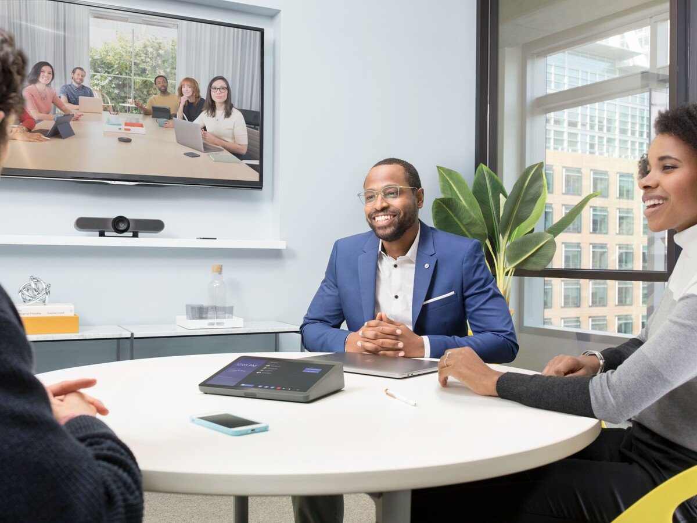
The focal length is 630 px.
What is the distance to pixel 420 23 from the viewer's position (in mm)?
4633

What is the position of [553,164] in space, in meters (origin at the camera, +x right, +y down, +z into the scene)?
(1.42, -0.67, 4.32)

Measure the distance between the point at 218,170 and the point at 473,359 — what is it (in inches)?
112

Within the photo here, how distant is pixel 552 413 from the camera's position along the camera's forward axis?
122 cm

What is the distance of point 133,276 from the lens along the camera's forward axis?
147 inches

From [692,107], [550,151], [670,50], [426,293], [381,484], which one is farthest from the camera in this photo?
[550,151]

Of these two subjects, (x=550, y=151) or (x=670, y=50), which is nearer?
(x=670, y=50)

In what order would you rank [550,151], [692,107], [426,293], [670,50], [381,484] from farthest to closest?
[550,151] → [670,50] → [426,293] → [692,107] → [381,484]

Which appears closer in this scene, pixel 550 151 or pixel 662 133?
pixel 662 133

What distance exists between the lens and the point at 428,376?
1.59m

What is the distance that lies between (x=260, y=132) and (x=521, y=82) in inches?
78.1

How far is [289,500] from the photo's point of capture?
2682mm

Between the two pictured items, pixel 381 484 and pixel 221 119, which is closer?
pixel 381 484

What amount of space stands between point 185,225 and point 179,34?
1.16 m

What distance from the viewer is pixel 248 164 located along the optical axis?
13.1 ft

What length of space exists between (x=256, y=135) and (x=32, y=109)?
129cm

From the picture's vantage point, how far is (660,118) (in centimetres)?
159

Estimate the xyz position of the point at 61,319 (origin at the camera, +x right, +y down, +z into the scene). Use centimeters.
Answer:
(-146, 29, 318)

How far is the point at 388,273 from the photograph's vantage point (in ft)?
8.12

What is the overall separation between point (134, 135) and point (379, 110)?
66.4 inches

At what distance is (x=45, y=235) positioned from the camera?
11.4ft

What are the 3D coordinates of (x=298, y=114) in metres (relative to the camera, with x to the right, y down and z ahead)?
(-0.33, -0.97, 4.14)

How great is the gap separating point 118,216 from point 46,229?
0.40m
